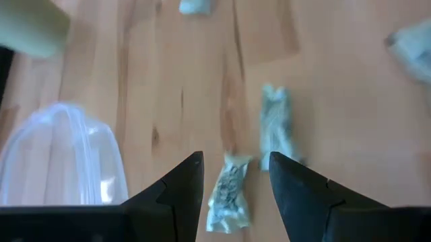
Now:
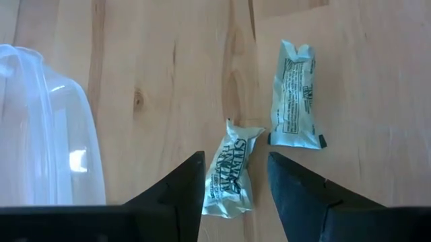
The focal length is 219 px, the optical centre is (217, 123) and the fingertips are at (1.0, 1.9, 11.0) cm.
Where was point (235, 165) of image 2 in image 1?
[232, 188]
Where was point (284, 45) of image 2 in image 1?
[265, 89]
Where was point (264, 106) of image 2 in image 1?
[254, 138]
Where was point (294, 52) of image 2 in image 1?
[273, 94]
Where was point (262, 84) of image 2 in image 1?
[251, 120]
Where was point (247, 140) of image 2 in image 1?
[239, 167]
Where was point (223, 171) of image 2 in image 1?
[222, 193]
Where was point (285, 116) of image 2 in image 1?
[270, 145]
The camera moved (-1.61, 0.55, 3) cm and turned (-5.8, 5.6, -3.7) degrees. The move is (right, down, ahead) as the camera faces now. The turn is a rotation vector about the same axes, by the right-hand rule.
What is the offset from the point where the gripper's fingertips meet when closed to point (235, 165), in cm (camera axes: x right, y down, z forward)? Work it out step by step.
Same point in image 1: (232, 188)
Lens distortion: small
With the camera's turn undone = (232, 188) rotated by (5.8, -5.6, 3.7) degrees = (207, 165)
Shift in x = 207 - 235 = -28 px
Pixels from centre = 207 - 217 = -10 px
Depth = (focal length · move right - pixels from centre · move ahead) / shift = (219 · (-1.61) - (-10) · 3) / (-28) = (-352.59 - (-30)) / (-28) = -322.59 / (-28) = 11.5 cm
Right of the camera = (x - centre x) · depth / focal length = (235 - 217) · 11.5 / 219 = 0.9 cm
Down from the camera = (y - centre y) · depth / focal length = (165 - 123) · 11.5 / 219 = 2.2 cm
From the fingertips = (right, down, depth) - fingertips = (0.9, 2.2, 11.5) - (1.0, 1.9, 11.0) = (-0.1, 0.3, 0.5) cm
Would the fingertips close on that exact spot? yes
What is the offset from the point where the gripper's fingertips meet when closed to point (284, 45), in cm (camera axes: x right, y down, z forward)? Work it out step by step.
Same point in image 1: (265, 89)
Lens distortion: small
With the camera's turn undone = (265, 89) rotated by (5.8, -5.6, 3.7) degrees = (247, 69)
Shift in x = 247 - 284 = -37 px
Pixels from centre = 247 - 217 = 30 px
Depth = (focal length · move right - pixels from centre · move ahead) / shift = (219 · (-1.61) - 30 · 3) / (-37) = (-352.59 - 90) / (-37) = -442.59 / (-37) = 12.0 cm
Right of the camera = (x - centre x) · depth / focal length = (284 - 217) · 12.0 / 219 = 3.7 cm
Down from the camera = (y - centre y) · depth / focal length = (45 - 123) · 12.0 / 219 = -4.3 cm
From the fingertips = (right, down, depth) - fingertips = (3.7, -4.3, 12.0) - (1.0, 1.9, 11.0) = (2.7, -6.2, 1.0) cm
Would the fingertips close on that exact spot? no
